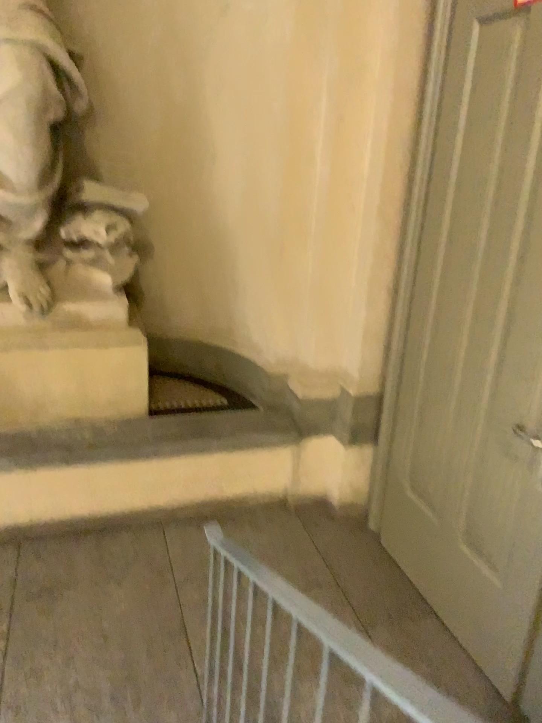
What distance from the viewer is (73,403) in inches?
124

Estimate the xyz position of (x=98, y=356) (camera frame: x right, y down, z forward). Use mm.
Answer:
(-890, -18, 3092)

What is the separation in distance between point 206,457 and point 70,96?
73.4 inches

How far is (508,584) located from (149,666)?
4.56ft

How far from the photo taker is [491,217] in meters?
2.21

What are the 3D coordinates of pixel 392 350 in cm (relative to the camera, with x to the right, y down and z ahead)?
(59, -4, 294)

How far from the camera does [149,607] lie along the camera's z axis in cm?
263

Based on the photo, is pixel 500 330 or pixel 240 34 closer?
pixel 500 330

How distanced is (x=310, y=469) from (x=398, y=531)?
0.64m

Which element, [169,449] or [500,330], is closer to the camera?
[500,330]

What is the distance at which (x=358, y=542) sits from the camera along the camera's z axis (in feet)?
10.5

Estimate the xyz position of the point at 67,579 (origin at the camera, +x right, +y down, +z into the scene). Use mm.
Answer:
(-941, 1011, 2773)

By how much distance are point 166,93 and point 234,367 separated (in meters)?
1.67

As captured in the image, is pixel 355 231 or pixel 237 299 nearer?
pixel 355 231

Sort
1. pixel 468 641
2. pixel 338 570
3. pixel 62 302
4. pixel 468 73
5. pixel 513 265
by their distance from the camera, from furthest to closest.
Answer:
1. pixel 62 302
2. pixel 338 570
3. pixel 468 641
4. pixel 468 73
5. pixel 513 265

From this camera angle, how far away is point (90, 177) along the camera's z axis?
372 centimetres

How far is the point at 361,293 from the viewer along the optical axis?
310 centimetres

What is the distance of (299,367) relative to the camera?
3408 mm

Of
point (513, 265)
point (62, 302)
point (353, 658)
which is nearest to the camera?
point (353, 658)

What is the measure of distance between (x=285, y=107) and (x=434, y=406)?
5.52 ft

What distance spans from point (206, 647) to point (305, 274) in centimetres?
190

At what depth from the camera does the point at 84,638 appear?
244 cm

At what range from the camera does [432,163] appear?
2.58 m
